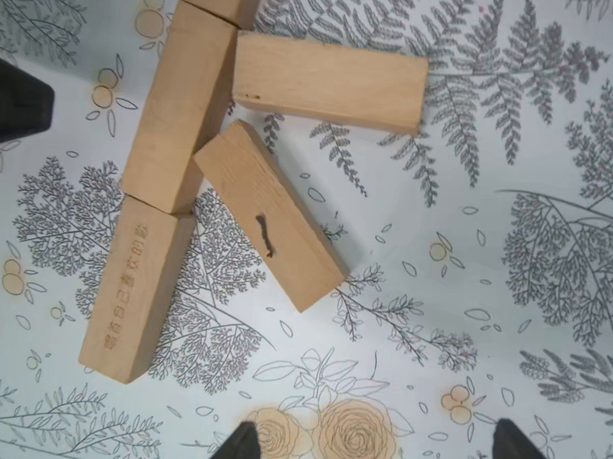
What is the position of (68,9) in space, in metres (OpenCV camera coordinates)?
(-0.101, -0.090, 0.177)

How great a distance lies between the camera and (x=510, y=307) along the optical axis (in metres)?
0.136

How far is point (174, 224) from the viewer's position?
0.516ft

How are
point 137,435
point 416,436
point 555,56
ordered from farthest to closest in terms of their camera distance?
point 137,435, point 416,436, point 555,56

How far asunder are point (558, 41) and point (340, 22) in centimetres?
9.1

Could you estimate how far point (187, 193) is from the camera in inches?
6.35

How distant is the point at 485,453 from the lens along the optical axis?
5.60 inches

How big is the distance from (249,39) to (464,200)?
0.106 m

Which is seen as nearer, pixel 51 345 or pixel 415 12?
pixel 415 12

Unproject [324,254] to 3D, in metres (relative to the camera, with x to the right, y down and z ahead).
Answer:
(0.009, 0.010, 0.142)

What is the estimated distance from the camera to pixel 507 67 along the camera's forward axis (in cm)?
13.1

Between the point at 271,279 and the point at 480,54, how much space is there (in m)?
0.129

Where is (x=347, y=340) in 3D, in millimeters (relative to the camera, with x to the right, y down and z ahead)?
(20, 48, 155)

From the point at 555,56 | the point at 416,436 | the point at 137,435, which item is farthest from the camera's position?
the point at 137,435

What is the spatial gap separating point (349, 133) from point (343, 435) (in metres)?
0.131

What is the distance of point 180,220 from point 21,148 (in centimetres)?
8.8

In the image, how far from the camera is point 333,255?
0.472ft

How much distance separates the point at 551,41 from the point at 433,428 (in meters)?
0.166

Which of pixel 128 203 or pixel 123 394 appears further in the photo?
pixel 123 394

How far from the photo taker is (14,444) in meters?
0.202

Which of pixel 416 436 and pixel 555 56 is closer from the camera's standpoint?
pixel 555 56

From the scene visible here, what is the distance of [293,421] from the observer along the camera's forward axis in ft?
0.540

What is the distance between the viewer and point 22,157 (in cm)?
18.8
